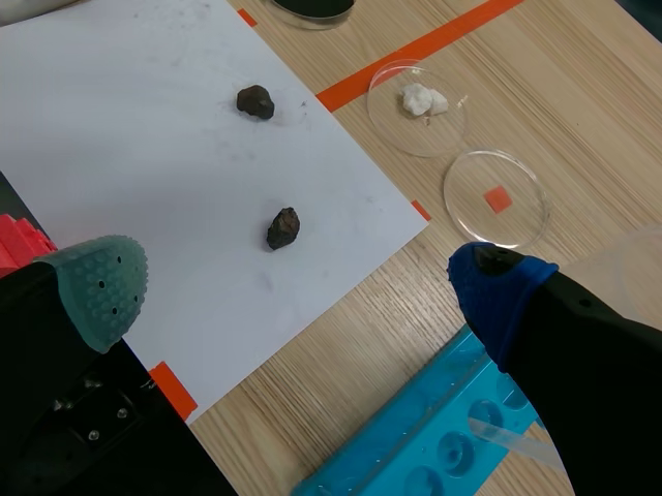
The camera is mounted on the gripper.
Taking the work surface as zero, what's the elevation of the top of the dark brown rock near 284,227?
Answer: 1.9 cm
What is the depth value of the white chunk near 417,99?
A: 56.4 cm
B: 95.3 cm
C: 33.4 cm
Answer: C
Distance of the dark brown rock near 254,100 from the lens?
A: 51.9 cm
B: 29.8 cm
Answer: B
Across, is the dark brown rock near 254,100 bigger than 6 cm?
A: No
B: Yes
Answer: A
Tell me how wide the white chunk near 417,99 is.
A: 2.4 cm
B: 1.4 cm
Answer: A
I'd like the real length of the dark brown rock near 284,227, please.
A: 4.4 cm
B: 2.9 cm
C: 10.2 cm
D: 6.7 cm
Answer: B
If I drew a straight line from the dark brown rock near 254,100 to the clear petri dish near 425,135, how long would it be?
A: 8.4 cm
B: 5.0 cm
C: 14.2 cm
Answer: C
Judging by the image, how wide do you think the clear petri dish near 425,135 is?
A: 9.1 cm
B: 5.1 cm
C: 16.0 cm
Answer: A
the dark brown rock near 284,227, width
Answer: 1.8 cm
